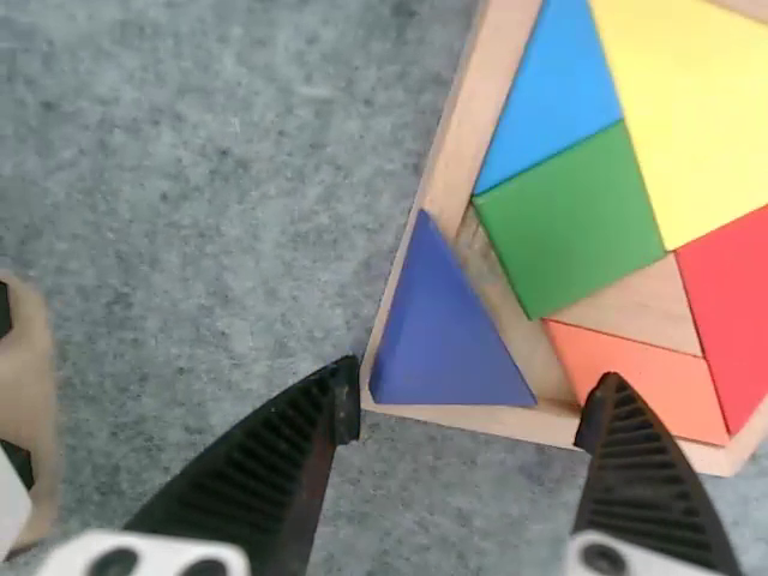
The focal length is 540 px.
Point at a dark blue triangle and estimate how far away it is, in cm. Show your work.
Pixel: (444, 336)
Edges: (371, 366), (483, 305)
Size in pixels = √((483 - 371)² + (366 - 305)²) = 128 px
Physical size ≈ 3.3 cm
Depth = focal length × physical size / size in pixels = 540 × 3.3 / 128 = 13.9 cm
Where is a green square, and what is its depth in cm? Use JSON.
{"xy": [570, 215], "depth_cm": 12.3}
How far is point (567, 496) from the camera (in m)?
0.178
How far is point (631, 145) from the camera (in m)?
0.119
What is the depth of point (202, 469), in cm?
8.9
